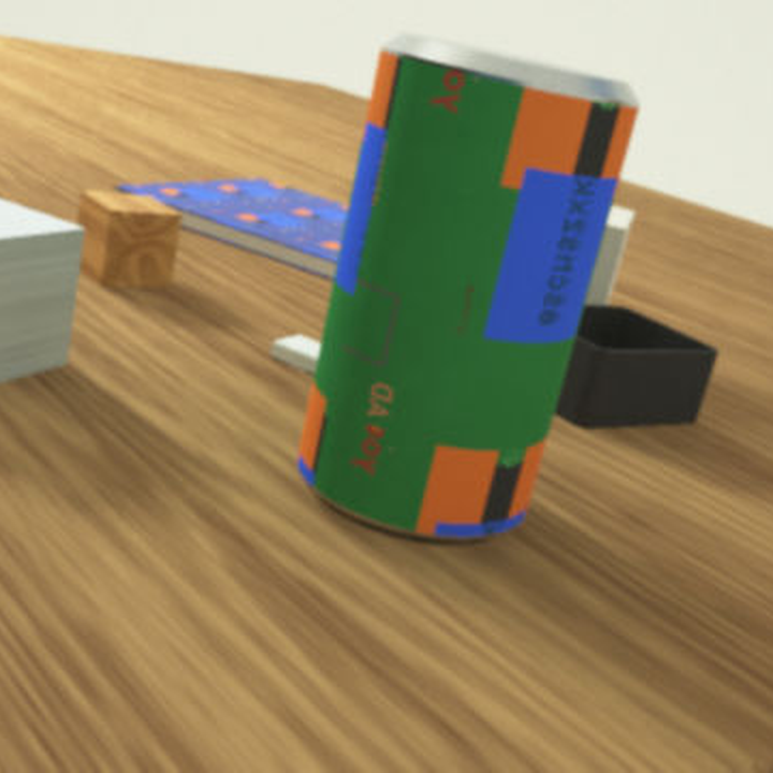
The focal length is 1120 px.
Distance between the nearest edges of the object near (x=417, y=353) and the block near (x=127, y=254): 0.157 m
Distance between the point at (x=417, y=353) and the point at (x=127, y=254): 0.214 m
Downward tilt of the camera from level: 18°
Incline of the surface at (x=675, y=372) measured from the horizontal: 90°
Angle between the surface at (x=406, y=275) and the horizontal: 90°
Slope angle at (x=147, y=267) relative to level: 90°
